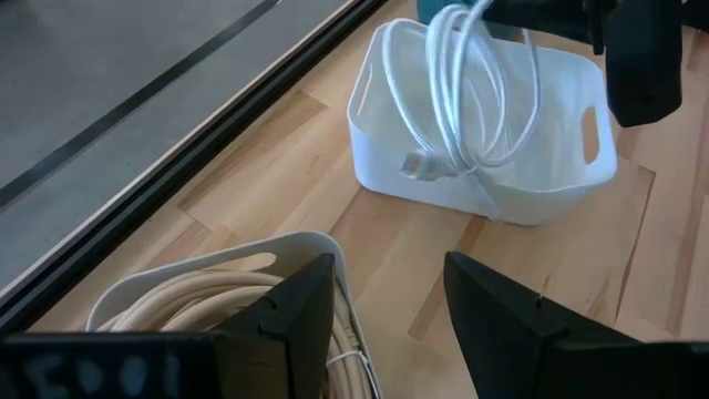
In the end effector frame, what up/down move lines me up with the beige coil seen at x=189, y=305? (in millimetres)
down by 53
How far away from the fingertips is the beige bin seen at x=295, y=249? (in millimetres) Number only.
117
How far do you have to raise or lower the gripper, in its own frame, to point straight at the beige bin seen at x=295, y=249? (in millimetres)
down by 45
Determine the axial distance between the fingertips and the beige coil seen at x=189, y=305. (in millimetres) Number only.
53
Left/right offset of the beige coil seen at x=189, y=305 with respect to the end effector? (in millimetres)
left by 94
